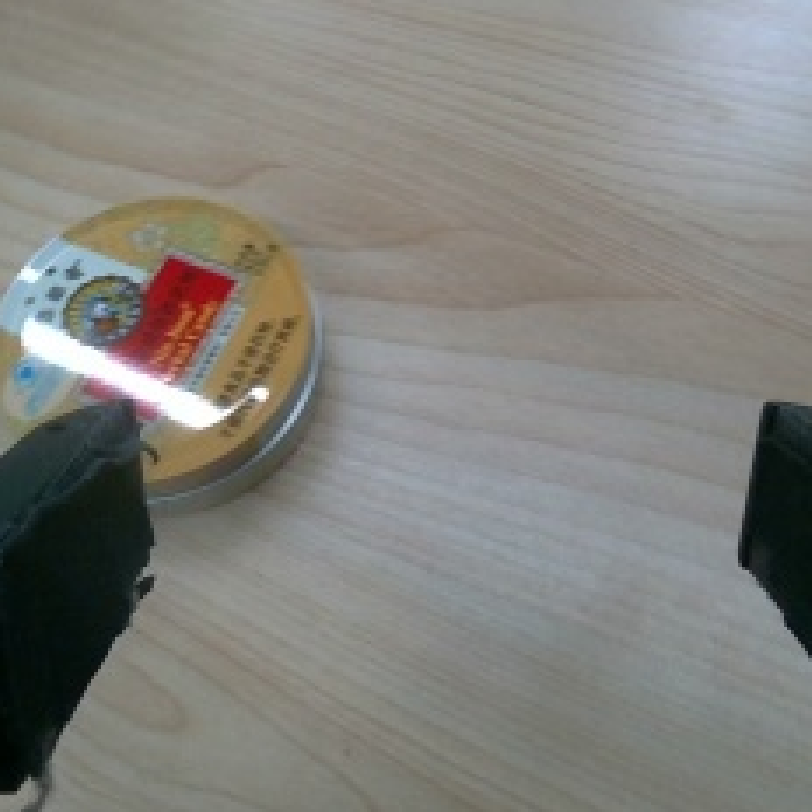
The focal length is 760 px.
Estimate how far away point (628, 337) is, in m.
0.18
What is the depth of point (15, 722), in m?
0.07
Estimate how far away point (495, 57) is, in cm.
21.9
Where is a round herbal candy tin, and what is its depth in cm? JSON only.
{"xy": [155, 309], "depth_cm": 16.3}
